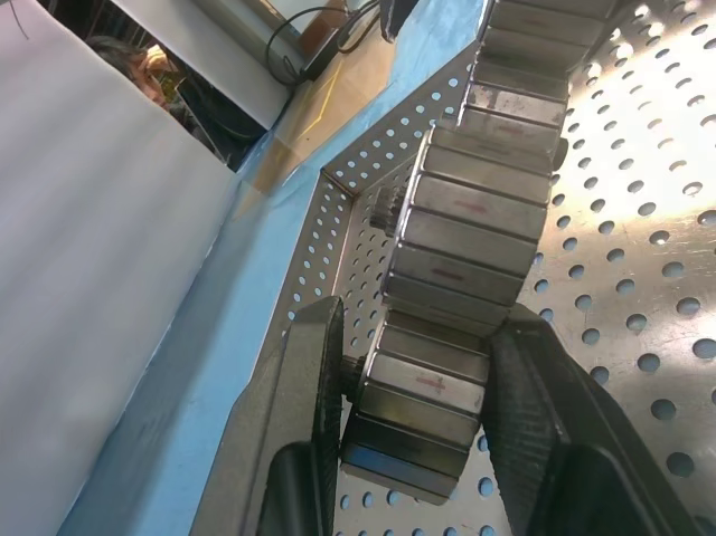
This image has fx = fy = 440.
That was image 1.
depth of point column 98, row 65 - 27.3 inches
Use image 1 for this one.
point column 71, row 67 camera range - 25.9 inches
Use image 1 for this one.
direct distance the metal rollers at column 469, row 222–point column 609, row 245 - 4.8 inches
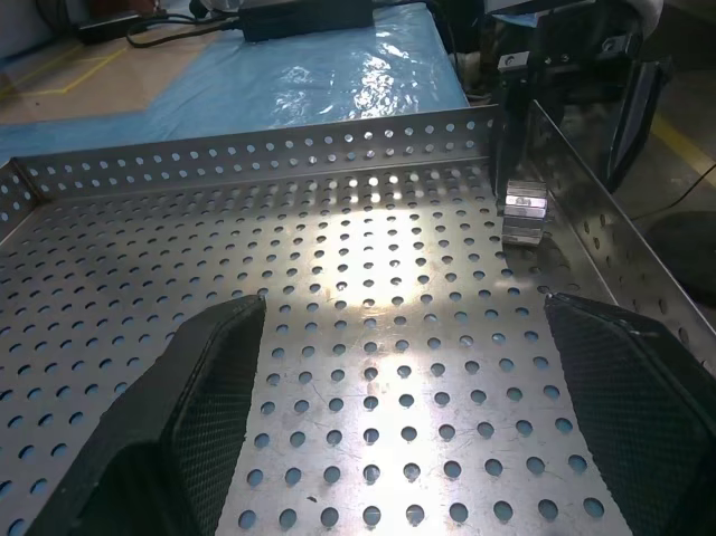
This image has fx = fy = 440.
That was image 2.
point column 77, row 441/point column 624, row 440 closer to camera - point column 624, row 440
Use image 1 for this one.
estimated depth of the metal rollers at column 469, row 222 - 2.8 inches
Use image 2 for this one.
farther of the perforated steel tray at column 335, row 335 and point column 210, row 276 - point column 210, row 276
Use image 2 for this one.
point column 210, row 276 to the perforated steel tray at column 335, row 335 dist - 3.7 inches
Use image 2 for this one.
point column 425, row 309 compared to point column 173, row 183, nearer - point column 425, row 309
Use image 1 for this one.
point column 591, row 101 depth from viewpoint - 8.6 inches
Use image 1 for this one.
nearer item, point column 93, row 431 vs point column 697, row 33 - point column 697, row 33
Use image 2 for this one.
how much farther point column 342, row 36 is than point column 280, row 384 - 18.6 inches
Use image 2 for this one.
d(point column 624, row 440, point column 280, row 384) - 6.0 inches
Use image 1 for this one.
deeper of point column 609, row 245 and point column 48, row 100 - point column 48, row 100
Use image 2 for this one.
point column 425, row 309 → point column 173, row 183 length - 9.4 inches
